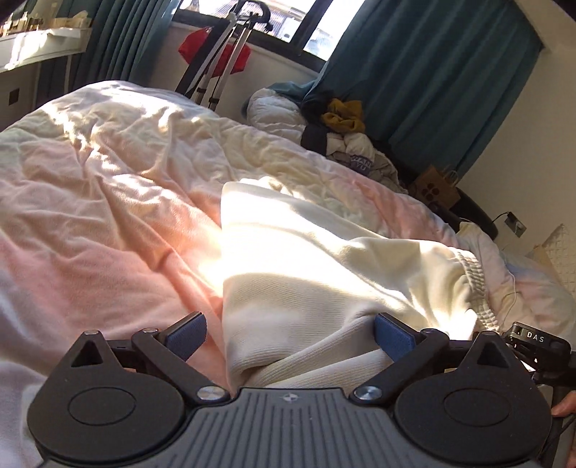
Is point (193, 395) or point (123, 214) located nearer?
point (193, 395)

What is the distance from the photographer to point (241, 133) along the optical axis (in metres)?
0.51

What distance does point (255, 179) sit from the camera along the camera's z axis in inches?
17.12

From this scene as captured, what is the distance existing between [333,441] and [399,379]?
0.03m

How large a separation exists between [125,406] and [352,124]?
1308 millimetres

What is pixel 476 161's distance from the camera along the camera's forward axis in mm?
1695

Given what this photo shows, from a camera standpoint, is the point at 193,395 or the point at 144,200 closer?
the point at 193,395

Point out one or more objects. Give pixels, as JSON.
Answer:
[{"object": "bed", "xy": [108, 202]}, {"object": "cream garment", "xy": [324, 274]}]

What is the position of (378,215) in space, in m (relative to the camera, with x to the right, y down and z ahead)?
(0.186, -0.077, 0.554)

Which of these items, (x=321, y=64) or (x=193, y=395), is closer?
(x=193, y=395)

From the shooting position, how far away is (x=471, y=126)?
5.001 ft

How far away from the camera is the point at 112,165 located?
262 millimetres

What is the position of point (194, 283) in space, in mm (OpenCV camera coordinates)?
(-83, 28, 219)

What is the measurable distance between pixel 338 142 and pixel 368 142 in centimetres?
14.0

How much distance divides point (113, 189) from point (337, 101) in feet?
4.11

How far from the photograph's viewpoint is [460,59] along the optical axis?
3.900ft

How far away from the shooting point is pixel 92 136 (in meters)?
0.27

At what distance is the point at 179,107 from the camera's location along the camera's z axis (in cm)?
43.6
